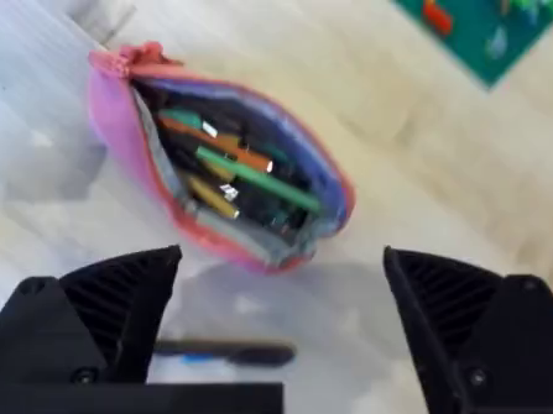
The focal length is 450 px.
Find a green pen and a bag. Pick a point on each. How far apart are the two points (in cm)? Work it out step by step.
Green pen: pixel (301, 198), depth: about 35.5 cm
Bag: pixel (130, 72), depth: about 29.3 cm
Difference in the image plane: about 13.9 cm
Depth difference = 35.5 - 29.3 = 6.2 cm
Straight-line distance = sqrt(difference in the image plane^2 + depth difference^2) = sqrt(13.9^2 + 6.2^2) = 15.2 cm
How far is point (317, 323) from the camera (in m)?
0.38
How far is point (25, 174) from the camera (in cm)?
37.6
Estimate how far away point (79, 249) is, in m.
0.37
